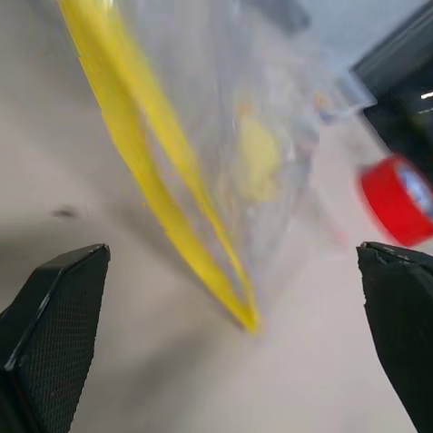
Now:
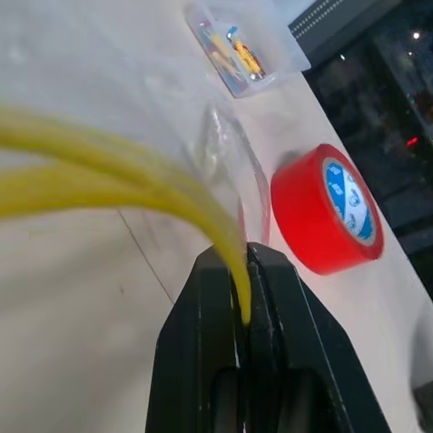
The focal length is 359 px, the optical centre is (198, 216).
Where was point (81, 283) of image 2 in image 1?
[284, 200]
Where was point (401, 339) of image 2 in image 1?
out of view
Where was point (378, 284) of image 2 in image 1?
out of view
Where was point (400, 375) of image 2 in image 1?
out of view
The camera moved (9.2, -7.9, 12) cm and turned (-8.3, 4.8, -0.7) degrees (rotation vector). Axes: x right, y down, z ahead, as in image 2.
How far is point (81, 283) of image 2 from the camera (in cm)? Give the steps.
In image 1: (284, 200)
Lens distortion: small
Without the rotation = (284, 200) rotated by (8.3, -4.8, 0.7) degrees = (254, 149)
Parallax in x = 254 - 81 = 173 px
Pixels from centre = 254 - 198 = 56 px
Depth = (focal length * move right - pixels from centre * move ahead) / parallax = (359 * 9.2 - 56 * 12) / 173 = (3302.8 - 672) / 173 = 2630.8 / 173 = 15.2 cm
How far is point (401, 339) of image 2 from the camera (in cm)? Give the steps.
In image 1: out of view, so can't triangulate
Depth by eye ≈ 36.6 cm
